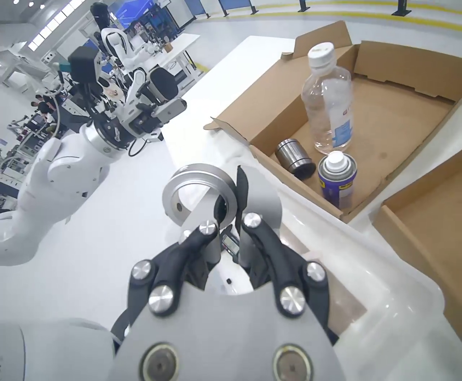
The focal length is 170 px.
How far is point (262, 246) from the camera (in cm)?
7.8
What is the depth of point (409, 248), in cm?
17.6
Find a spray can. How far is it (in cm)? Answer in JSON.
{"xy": [337, 170], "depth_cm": 20.2}
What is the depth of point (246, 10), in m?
3.513
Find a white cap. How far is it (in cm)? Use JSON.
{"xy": [321, 53], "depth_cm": 19.3}
